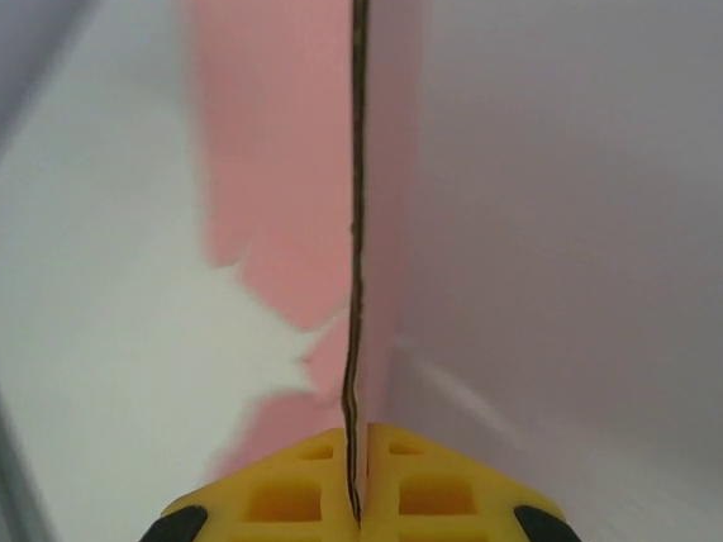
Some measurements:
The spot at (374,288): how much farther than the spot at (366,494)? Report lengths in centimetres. about 17.5 centimeters
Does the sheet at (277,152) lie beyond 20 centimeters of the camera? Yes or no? yes
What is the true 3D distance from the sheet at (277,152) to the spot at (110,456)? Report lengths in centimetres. about 21.7 centimeters
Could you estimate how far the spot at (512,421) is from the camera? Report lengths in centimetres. about 19.2 centimeters
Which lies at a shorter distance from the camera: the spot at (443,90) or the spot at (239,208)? the spot at (443,90)
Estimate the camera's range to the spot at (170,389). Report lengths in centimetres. about 29.6 centimeters
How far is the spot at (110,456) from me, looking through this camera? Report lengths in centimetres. about 30.3 centimeters
